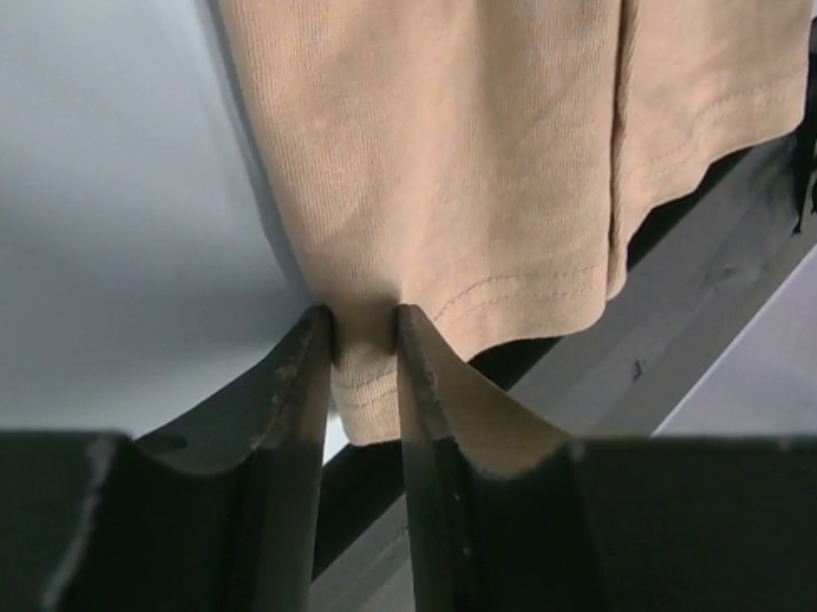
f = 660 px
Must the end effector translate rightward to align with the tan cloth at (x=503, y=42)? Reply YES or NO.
YES
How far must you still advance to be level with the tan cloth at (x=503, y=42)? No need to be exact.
2 inches
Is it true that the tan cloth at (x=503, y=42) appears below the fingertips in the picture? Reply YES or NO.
NO
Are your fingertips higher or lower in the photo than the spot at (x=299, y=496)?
higher
